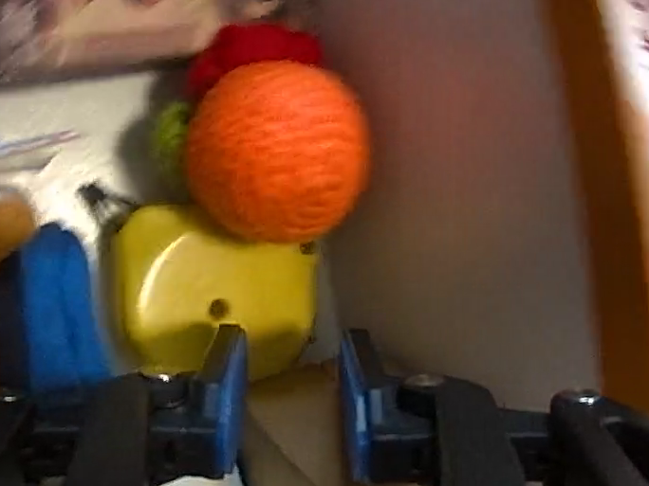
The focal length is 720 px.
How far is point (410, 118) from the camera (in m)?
0.183
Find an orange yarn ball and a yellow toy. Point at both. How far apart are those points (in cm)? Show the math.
Orange yarn ball: pixel (277, 152), depth: about 18.0 cm
Yellow toy: pixel (206, 289), depth: about 19.9 cm
Gap across the image: about 4.3 cm
Depth gap = 19.9 - 18.0 = 1.9 cm
Straight-line distance = sqrt(gap across the image^2 + depth gap^2) = sqrt(4.3^2 + 1.9^2) = 4.7 cm
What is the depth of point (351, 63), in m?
0.202
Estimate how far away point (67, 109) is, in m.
0.202
